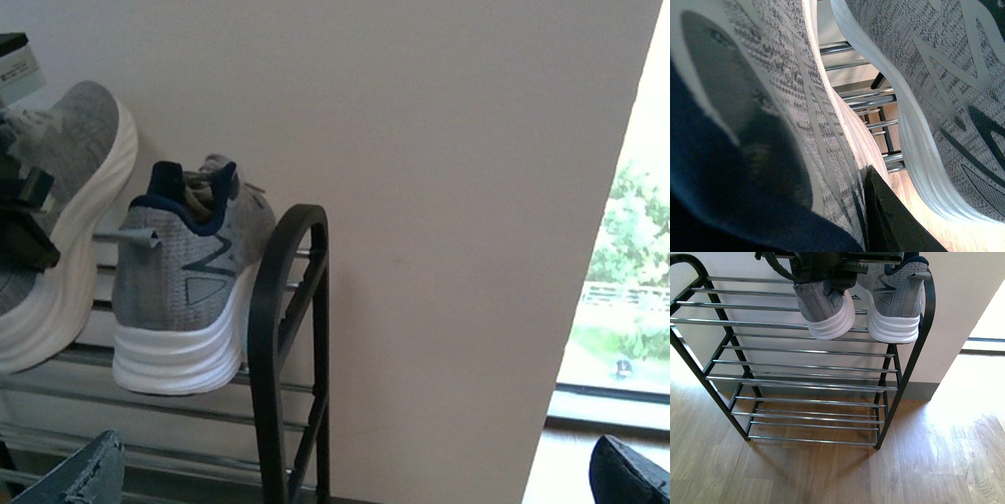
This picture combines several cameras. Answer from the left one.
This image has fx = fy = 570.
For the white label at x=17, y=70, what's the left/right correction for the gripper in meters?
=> left 0.179m
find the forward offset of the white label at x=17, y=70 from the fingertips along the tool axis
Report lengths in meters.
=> 0.278m
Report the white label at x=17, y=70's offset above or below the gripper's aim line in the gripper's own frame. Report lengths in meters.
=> up 0.035m
